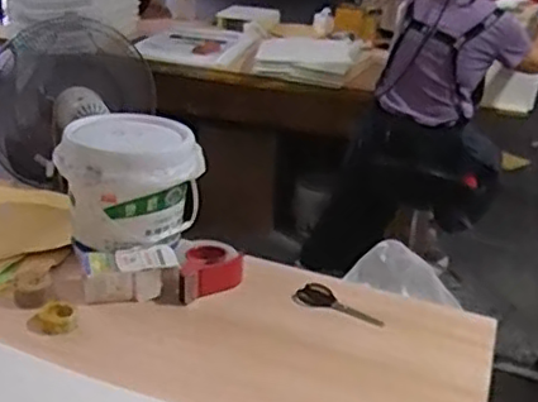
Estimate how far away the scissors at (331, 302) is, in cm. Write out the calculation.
Edge pixels: (292, 297), (384, 323)
Physical size across the view ~ 17.5 cm
Apparent size = sqrt((384 - 292)**2 + (323 - 297)**2) = 96 px
Focal length ~ 730 px
Depth = focal length * physical size / apparent size = 730 * 17.5 / 96 = 133.1 cm
